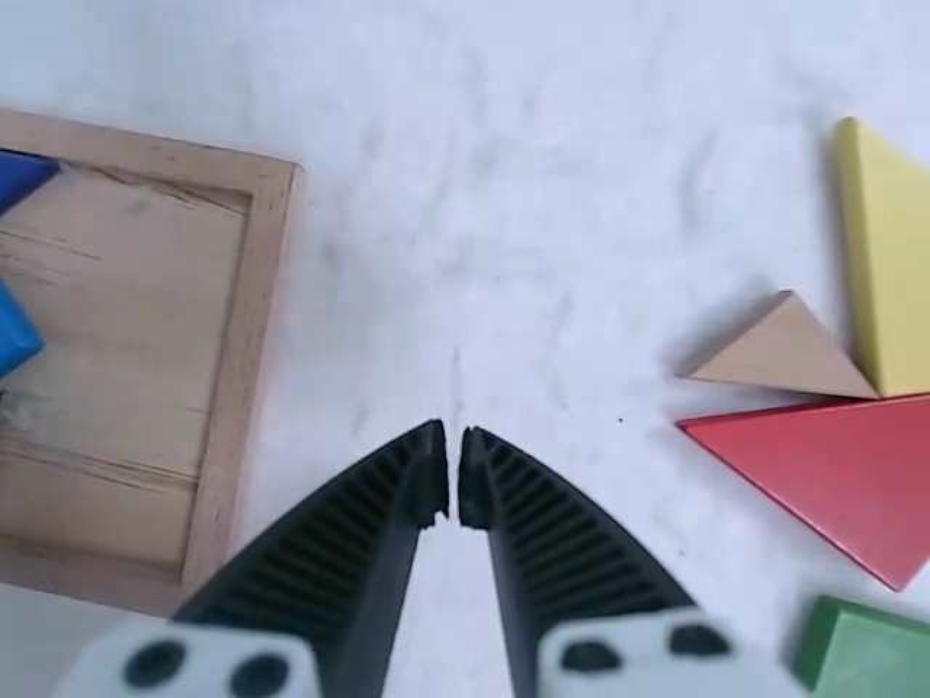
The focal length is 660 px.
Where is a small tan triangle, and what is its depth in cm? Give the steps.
Pixel: (785, 356)
Edges: (778, 388), (789, 290)
Span in the image = √((789 − 778)² + (388 − 290)²) = 99 px
Physical span ≈ 2.3 cm
Distance = focal length × physical span ÷ span in the image = 660 × 2.3 ÷ 99 = 15.3 cm
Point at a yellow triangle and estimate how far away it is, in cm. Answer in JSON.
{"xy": [887, 263], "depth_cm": 15.6}
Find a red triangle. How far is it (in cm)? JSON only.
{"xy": [830, 464], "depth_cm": 15.8}
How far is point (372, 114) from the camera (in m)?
0.167
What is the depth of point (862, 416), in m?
0.158
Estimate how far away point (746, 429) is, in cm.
15.9
